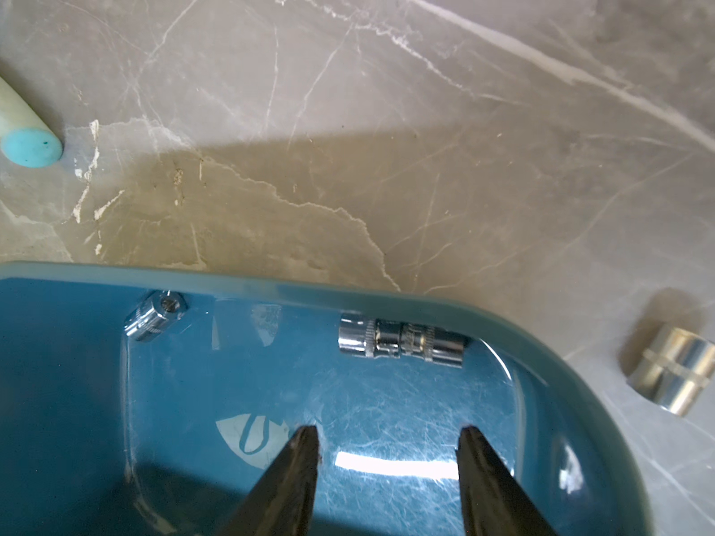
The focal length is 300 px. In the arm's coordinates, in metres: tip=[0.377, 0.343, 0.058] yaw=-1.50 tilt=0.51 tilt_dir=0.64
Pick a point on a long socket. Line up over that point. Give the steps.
Long socket: at (401, 342)
Going straight down, the gripper lands at: (408, 385)
Gap right in the image ≈ 0.001 m
Gap up in the image ≈ 0.022 m
Image right, in the arm's axes = (cos(yaw), sin(yaw)) = (cos(-1.50), sin(-1.50)) = (0.071, -0.997)
Image up, in the arm's axes = (-sin(yaw), cos(yaw)) = (0.997, 0.071)
Move = gap right × image right + gap up × image up = 0.001 × (0.071, -0.997) + 0.022 × (0.997, 0.071) = (0.022, 0.001) m
Goal = tip + move = (0.377, 0.343) + (0.022, 0.001) = (0.399, 0.344) m
Distance to move = √(0.022² + 0.001²) = 0.022 m
Lined up before the move (within 0.02 m)? 0.022 ≥ 0.02, so no
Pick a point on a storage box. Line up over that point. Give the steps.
Storage box: at (35, 372)
Going straight down, the gripper lands at: (408, 385)
Gap right in the image ≈ -0.168 m
Gap up in the image ≈ 0.003 m
Image right, in the arm's axes = (cos(yaw), sin(yaw)) = (cos(-1.50), sin(-1.50)) = (0.071, -0.997)
Image up, in the arm's axes = (-sin(yaw), cos(yaw)) = (0.997, 0.071)
Move = gap right × image right + gap up × image up = -0.168 × (0.071, -0.997) + 0.003 × (0.997, 0.071) = (-0.009, 0.168) m
Goal = tip + move = (0.377, 0.343) + (-0.009, 0.168) = (0.368, 0.511) m
Distance to move = √((-0.009)² + 0.168²) = 0.168 m
Lined up before the move (within 0.02 m)? 0.168 ≥ 0.02, so no
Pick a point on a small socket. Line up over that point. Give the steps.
Small socket: at (154, 315)
Going straight down, the gripper lands at: (408, 385)
Gap right in the image ≈ -0.129 m
Gap up in the image ≈ 0.026 m
Image right, in the arm's axes = (cos(yaw), sin(yaw)) = (cos(-1.50), sin(-1.50)) = (0.071, -0.997)
Image up, in the arm's axes = (-sin(yaw), cos(yaw)) = (0.997, 0.071)
Move = gap right × image right + gap up × image up = -0.129 × (0.071, -0.997) + 0.026 × (0.997, 0.071) = (0.017, 0.130) m
Goal = tip + move = (0.377, 0.343) + (0.017, 0.130) = (0.394, 0.473) m
Distance to move = √(0.017² + 0.130²) = 0.131 m
Lined up before the move (within 0.02 m)? 0.131 ≥ 0.02, so no
